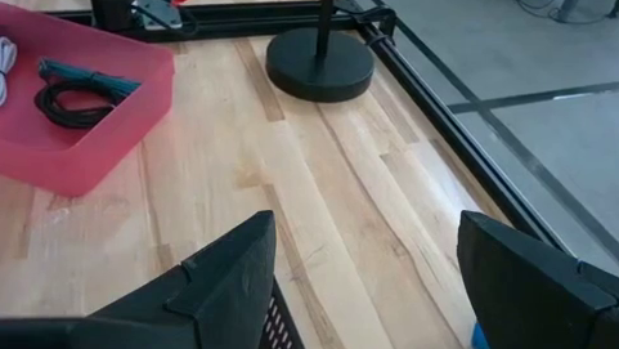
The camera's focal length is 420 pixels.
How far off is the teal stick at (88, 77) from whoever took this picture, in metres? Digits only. 0.507
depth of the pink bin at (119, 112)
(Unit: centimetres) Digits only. 41.0
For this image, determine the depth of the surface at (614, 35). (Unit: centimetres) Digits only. 292.8
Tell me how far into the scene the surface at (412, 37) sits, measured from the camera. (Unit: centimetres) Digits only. 259.4
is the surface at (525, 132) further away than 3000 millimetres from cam No
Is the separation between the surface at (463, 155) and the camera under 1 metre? Yes
